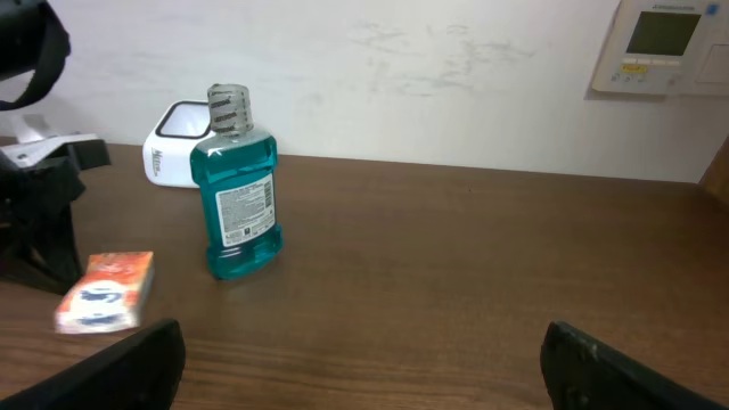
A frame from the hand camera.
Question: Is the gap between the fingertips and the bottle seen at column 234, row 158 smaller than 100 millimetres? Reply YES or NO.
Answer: NO

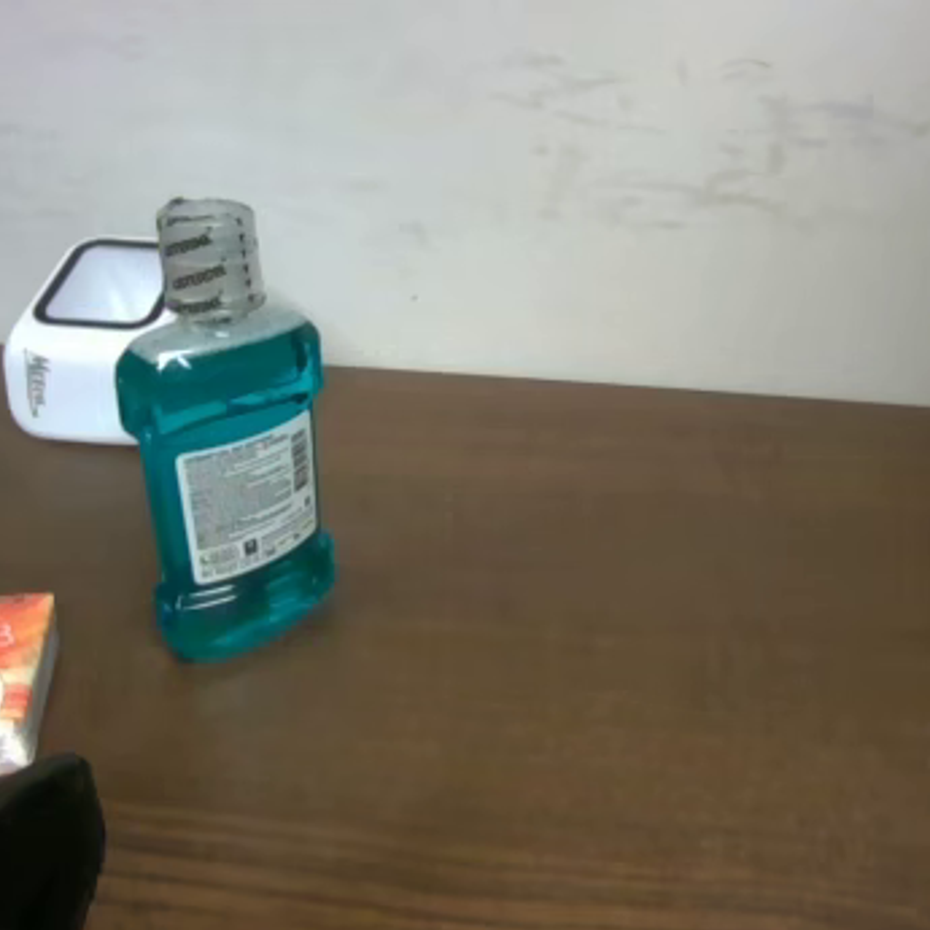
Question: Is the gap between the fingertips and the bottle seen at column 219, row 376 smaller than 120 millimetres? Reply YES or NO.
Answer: NO

